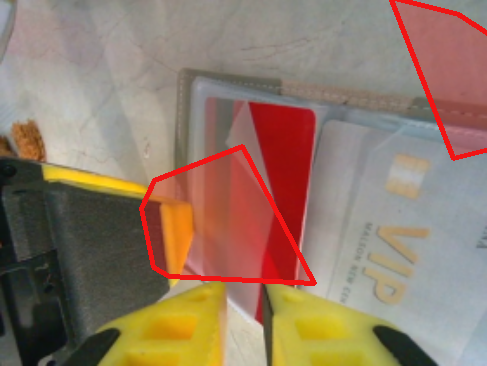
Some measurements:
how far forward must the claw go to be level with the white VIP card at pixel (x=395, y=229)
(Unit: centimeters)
0.5 centimetres

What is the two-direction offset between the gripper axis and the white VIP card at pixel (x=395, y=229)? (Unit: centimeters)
4.4 centimetres right, 2.2 centimetres up

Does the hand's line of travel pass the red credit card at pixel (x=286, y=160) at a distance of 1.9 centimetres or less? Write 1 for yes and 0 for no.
0

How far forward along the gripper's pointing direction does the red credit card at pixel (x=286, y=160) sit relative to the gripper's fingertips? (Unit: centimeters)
2.9 centimetres

